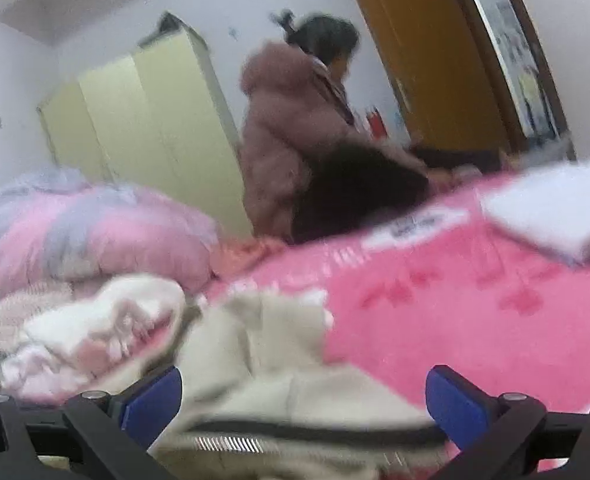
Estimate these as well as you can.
Input: Depth to the wooden door @ (412, 40), please.
Output: 2.48 m
Input: Tell me how much more distant the point at (570, 54) is than the point at (279, 277).
Output: 0.62 m
Input: How far is the point at (515, 459) from where the picture was taken?
Output: 0.07 m
Input: Is the point at (537, 41) further back in the scene than the point at (113, 163)? Write 1 for yes and 0 for no.
Output: 0
Input: depth from camera for the point at (104, 209)
Output: 1.03 m
Input: How distant is the wooden door @ (412, 40) from the point at (515, 459)?
Output: 2.82 m
Input: the depth at the point at (87, 96)?
Output: 2.66 m
Input: The point at (104, 209) from the point at (570, 54), distance?
Output: 1.88 m
